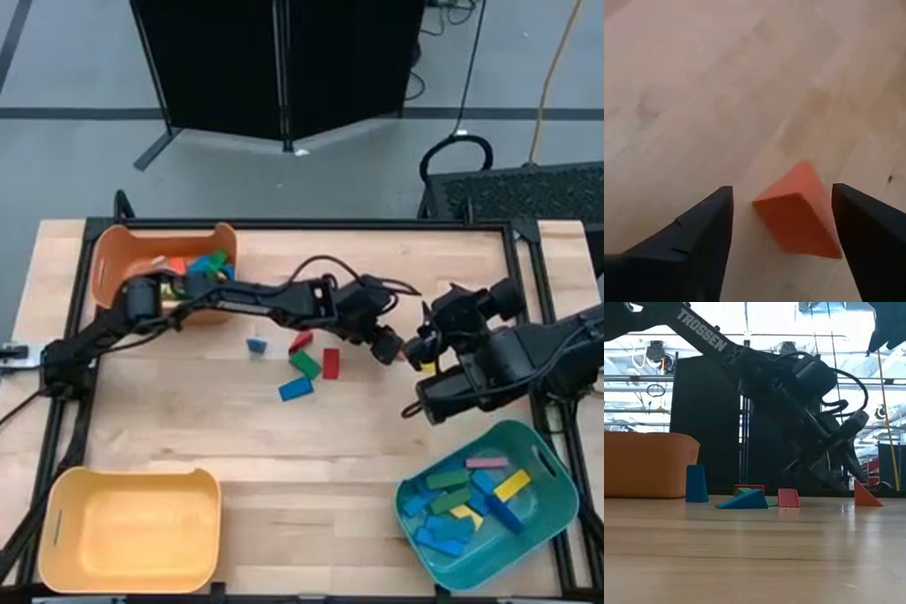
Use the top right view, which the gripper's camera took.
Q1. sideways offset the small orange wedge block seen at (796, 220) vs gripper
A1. Right: 0.7 centimeters.

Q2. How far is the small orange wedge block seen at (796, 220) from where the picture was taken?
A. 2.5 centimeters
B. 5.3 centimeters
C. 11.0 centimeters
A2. C

